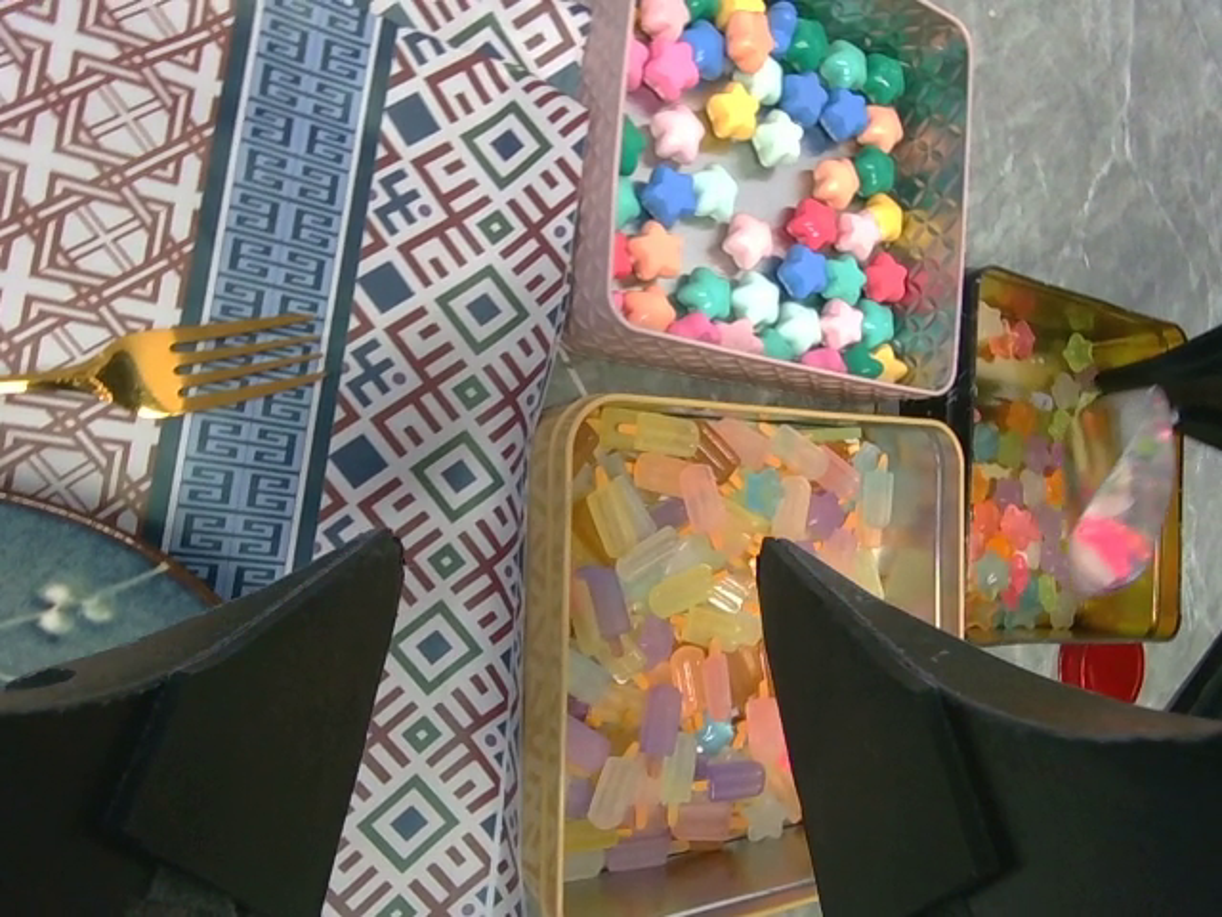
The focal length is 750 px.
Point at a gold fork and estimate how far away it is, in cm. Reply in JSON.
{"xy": [142, 373], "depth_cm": 22.7}
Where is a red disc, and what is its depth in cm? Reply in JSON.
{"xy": [1110, 669], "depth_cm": 43.2}
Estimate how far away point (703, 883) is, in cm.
27.0
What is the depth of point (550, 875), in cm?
23.5
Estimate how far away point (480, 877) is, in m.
0.269
